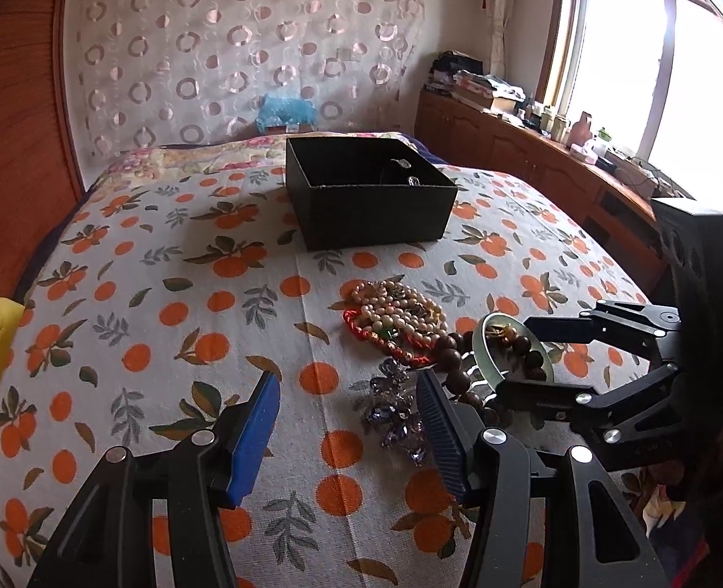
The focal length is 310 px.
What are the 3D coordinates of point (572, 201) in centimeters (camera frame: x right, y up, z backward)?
(96.4, 42.0, -113.2)

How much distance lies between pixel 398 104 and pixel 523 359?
7.422 ft

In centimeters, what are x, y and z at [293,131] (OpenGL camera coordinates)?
(-40.5, 99.0, -167.2)

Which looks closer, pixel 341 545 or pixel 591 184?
pixel 341 545

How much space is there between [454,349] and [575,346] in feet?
0.425

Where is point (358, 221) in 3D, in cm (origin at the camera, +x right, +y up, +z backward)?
(-0.2, 5.6, -23.7)

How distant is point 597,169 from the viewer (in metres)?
1.064

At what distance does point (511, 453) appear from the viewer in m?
0.066

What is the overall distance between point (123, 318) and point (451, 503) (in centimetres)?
23.4

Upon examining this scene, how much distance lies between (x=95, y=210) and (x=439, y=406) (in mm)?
405

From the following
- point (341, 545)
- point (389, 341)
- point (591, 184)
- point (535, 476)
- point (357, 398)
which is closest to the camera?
point (535, 476)

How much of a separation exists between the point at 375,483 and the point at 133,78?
7.286 feet

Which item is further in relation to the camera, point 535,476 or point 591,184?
point 591,184

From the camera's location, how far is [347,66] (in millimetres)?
1654

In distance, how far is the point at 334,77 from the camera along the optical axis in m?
1.691

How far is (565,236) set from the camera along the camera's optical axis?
1.156 ft

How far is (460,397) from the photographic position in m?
0.152

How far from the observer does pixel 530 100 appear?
1.473 meters

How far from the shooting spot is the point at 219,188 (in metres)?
0.309

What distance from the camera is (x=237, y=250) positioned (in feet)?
0.771

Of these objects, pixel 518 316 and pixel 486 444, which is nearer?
pixel 486 444

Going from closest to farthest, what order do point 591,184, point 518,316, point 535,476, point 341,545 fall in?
point 535,476, point 341,545, point 518,316, point 591,184

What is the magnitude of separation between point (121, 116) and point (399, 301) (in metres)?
2.180
